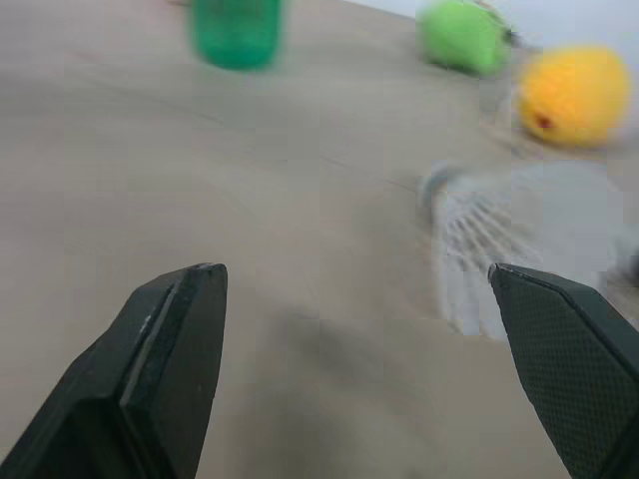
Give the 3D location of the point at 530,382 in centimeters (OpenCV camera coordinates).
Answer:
(4.5, 3.0, 8.2)

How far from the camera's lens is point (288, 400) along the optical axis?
103mm

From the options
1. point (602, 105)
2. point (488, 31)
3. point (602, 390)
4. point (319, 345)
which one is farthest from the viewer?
point (488, 31)

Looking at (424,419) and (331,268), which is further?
(331,268)

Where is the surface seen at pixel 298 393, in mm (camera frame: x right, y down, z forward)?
(-7, 42, 105)

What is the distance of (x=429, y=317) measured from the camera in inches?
5.32

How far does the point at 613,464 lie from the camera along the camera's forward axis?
61mm

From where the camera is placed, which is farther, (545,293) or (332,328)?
(332,328)

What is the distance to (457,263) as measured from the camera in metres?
0.159

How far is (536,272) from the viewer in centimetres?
8.9

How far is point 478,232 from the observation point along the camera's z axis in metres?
0.175

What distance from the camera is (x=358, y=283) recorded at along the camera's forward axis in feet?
0.470

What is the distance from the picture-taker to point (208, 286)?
0.082 metres

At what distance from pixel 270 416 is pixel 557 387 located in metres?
0.064

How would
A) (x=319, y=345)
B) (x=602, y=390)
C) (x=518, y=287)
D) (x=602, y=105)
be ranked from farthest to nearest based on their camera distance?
1. (x=602, y=105)
2. (x=319, y=345)
3. (x=518, y=287)
4. (x=602, y=390)

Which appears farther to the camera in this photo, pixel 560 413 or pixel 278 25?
pixel 278 25

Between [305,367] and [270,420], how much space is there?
2.0cm

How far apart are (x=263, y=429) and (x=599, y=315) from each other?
0.246 feet

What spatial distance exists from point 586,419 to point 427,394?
0.164ft

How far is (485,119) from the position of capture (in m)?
0.280

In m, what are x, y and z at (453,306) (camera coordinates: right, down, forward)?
(0.048, 0.024, 0.140)

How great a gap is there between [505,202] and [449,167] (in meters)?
0.038

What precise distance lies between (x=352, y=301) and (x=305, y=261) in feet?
0.080
